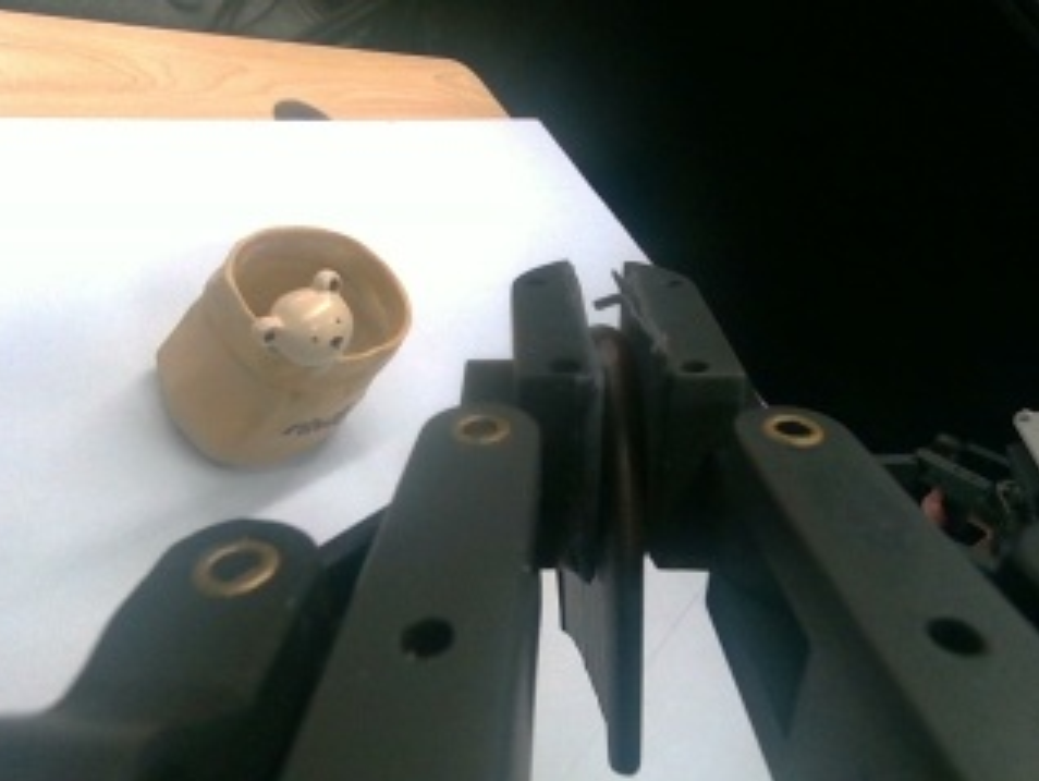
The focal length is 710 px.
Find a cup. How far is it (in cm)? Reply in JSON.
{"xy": [285, 370], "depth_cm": 25.5}
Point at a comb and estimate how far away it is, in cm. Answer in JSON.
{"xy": [612, 651], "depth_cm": 9.8}
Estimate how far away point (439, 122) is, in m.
0.560
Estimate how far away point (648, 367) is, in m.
0.095
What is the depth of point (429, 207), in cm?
49.0
